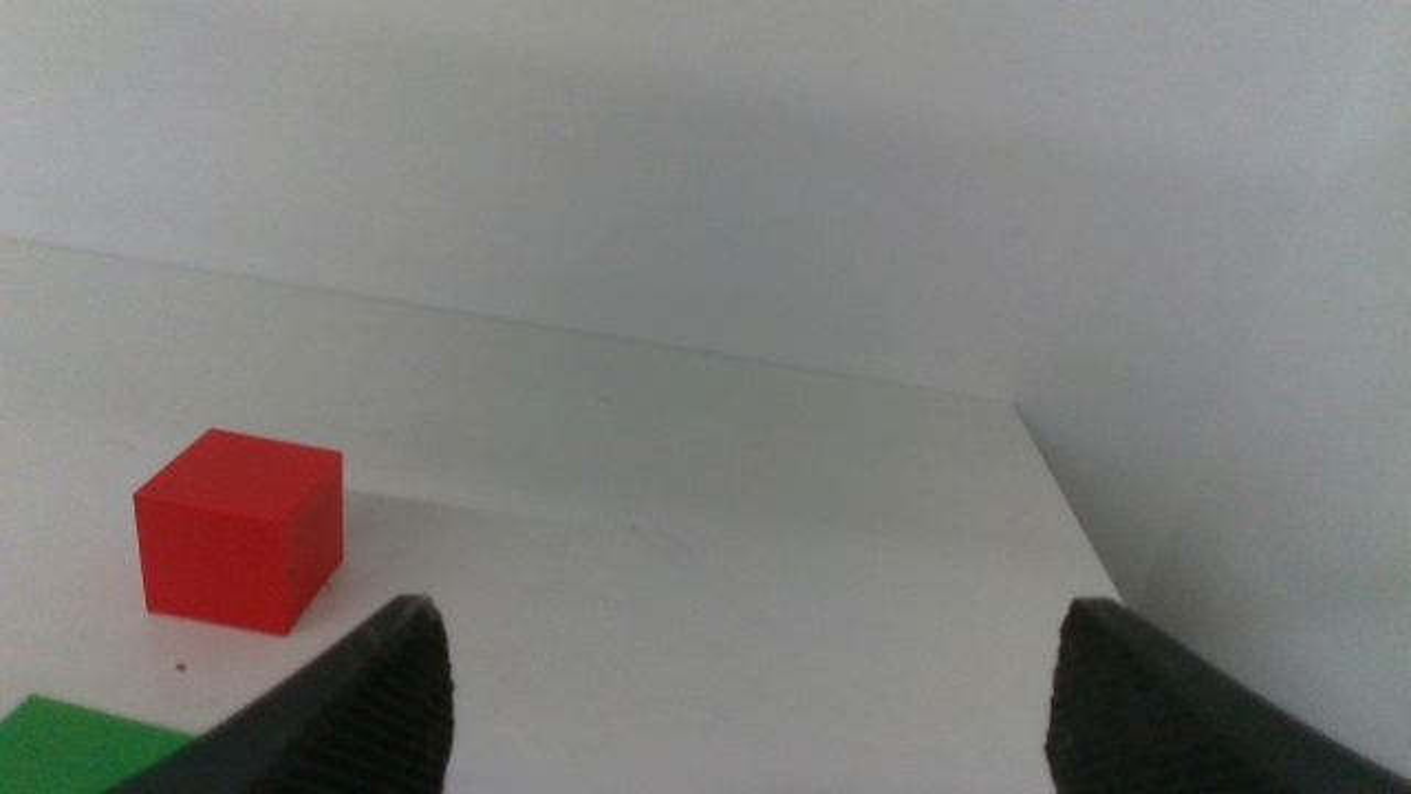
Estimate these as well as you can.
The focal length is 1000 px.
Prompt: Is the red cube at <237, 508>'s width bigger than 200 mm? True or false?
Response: False

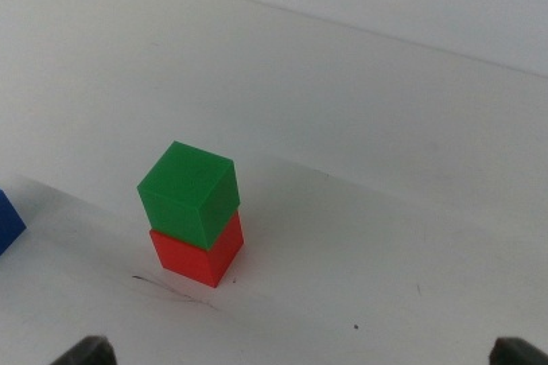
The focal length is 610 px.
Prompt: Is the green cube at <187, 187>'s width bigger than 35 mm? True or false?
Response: True

